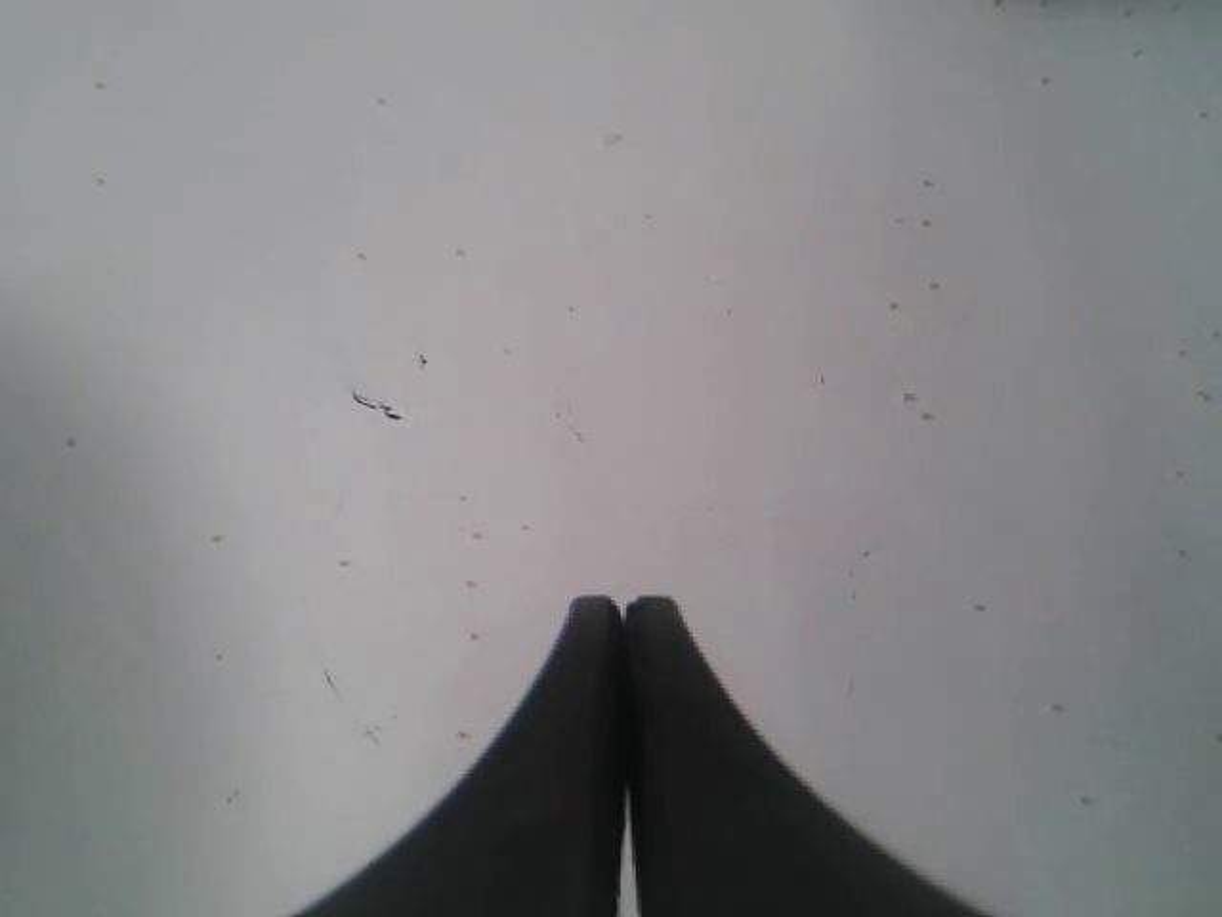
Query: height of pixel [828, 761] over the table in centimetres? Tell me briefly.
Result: Relative to the table, the height of pixel [828, 761] is 0 centimeters.
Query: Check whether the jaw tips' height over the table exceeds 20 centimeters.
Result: no
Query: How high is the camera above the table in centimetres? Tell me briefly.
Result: The camera is 24 centimeters above the table.
